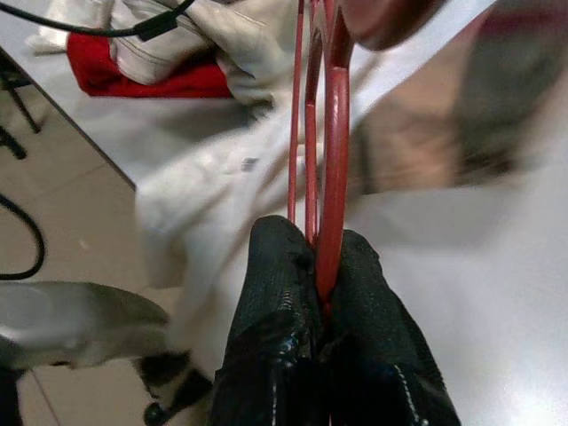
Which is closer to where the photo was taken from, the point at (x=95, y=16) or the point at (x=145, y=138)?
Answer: The point at (x=145, y=138)
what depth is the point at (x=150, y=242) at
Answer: 290 mm
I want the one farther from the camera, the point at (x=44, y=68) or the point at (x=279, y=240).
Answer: The point at (x=44, y=68)
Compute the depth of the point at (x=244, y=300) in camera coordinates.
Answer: 65 mm
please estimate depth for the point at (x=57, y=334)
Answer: 388 mm
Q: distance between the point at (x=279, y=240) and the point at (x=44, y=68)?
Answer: 504 mm
